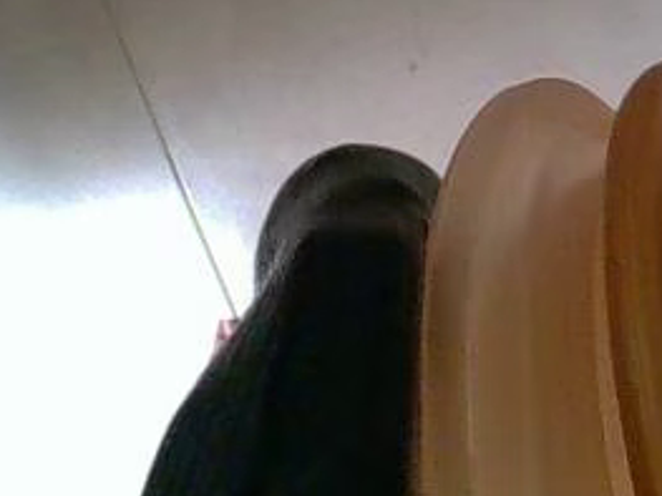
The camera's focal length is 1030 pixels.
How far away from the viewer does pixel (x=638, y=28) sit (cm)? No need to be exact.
about 59 cm
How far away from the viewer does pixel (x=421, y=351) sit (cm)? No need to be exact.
about 8 cm
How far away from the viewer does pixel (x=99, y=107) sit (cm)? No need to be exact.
about 78 cm
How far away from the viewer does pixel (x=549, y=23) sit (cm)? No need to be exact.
about 61 cm
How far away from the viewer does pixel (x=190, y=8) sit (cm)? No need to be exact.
about 72 cm
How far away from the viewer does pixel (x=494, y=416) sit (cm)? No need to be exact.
about 8 cm
